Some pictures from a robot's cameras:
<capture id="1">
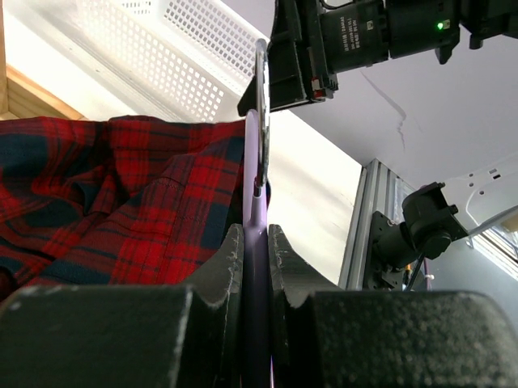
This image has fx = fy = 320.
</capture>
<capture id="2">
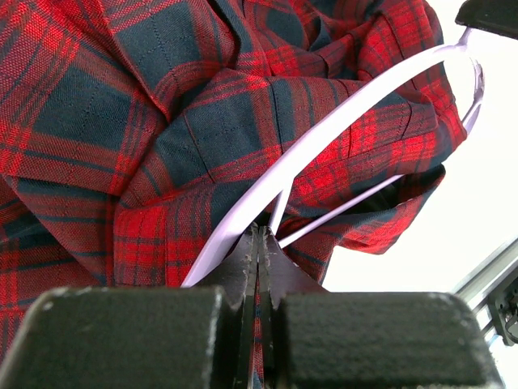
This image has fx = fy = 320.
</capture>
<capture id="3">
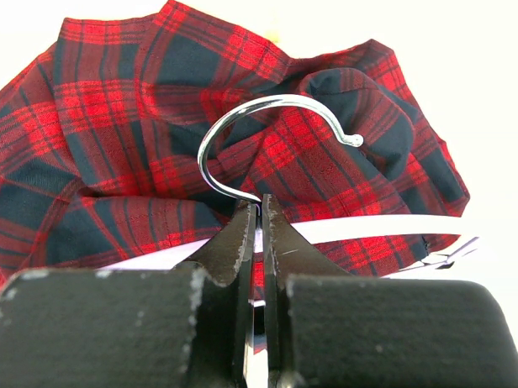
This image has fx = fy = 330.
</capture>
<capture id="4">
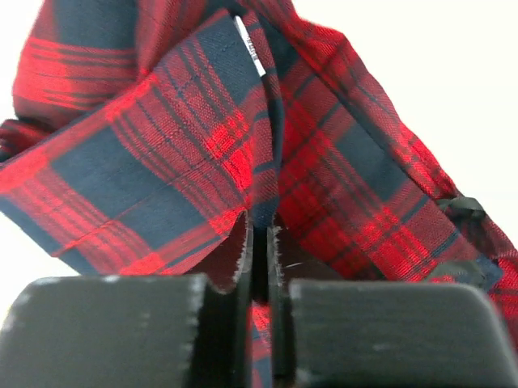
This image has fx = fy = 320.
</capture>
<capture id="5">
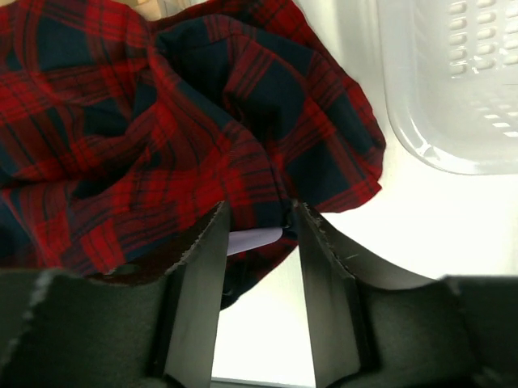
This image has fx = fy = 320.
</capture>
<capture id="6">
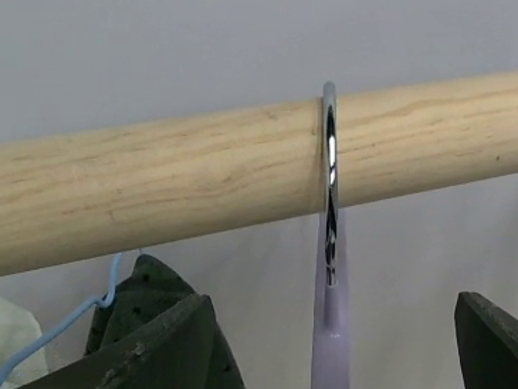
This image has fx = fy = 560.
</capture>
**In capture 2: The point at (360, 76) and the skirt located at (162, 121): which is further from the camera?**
the point at (360, 76)

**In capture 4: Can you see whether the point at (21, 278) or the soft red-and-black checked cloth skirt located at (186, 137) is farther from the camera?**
the point at (21, 278)

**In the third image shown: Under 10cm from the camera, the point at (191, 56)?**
no

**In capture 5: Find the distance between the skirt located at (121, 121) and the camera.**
29.1cm

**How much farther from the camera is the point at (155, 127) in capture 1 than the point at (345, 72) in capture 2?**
5.2cm

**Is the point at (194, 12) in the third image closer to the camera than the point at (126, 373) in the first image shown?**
no

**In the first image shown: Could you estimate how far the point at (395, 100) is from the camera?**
68.8cm

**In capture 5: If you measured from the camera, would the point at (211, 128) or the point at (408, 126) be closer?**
the point at (211, 128)

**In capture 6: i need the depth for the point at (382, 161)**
13.2cm

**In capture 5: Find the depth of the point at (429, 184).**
27.3cm

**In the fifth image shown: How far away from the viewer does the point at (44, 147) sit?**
28.7cm

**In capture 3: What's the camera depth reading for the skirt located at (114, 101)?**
27.1cm

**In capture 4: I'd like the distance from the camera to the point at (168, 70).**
16.0cm

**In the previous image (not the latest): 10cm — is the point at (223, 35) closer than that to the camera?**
no

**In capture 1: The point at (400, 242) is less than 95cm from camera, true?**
yes

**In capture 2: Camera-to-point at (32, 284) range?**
18.7cm

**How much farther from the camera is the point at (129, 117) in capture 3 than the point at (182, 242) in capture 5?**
18.0cm

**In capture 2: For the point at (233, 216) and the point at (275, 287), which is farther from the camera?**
the point at (233, 216)

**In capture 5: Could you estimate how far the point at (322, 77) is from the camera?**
25.1cm

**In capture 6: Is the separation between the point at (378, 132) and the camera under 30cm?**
yes

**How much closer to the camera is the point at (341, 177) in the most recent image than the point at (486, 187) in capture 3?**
17.6cm

